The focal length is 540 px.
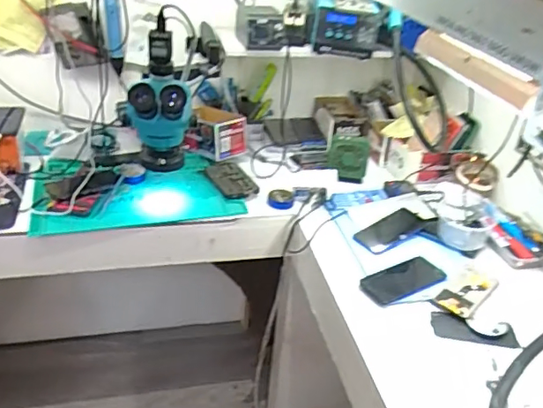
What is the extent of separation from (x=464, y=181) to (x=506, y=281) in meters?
0.280

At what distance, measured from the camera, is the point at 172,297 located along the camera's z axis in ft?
5.949

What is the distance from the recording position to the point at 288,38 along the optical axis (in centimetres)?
124.1

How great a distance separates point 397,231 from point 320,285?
0.203m

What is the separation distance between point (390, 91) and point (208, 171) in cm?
52.9

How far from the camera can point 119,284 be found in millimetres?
1749

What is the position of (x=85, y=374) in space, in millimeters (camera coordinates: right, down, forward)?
(-587, 537, 1697)

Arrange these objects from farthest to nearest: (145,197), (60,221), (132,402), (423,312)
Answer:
1. (132,402)
2. (145,197)
3. (60,221)
4. (423,312)

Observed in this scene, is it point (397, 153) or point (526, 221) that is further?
point (397, 153)

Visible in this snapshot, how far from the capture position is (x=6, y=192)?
1.112 metres

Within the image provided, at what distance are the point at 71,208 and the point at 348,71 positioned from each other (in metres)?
0.740

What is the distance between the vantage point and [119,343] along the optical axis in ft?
5.937

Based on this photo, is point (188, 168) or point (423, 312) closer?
point (423, 312)

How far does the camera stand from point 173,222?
44.70 inches

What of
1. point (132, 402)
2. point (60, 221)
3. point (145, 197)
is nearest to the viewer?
point (60, 221)

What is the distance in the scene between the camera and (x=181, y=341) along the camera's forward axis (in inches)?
73.64

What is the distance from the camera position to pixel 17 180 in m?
1.187

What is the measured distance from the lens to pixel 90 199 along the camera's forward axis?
3.686 feet

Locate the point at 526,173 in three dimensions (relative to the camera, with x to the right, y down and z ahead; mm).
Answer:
(549, -65, 1161)

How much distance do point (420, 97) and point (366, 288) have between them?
674 mm

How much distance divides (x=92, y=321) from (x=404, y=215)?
45.05 inches

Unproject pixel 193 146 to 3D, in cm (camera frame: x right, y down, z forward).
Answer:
(-19.3, -14.3, 133.4)

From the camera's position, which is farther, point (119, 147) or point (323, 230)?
point (119, 147)
